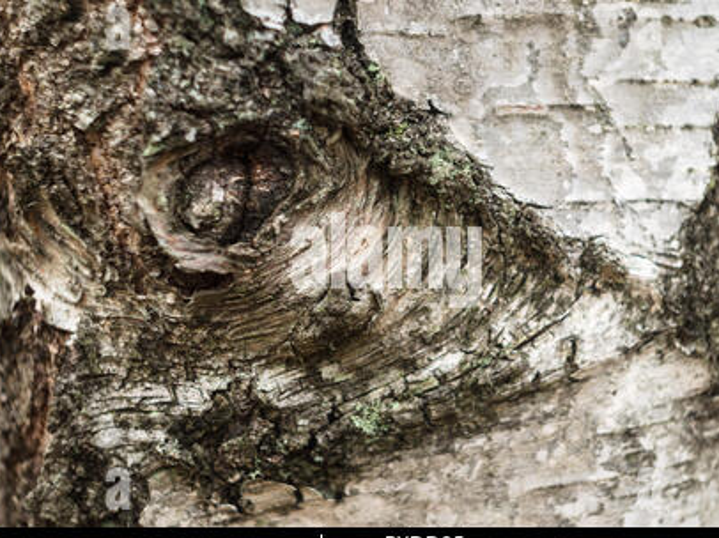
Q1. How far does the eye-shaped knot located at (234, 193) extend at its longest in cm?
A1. About 4.2 centimeters.

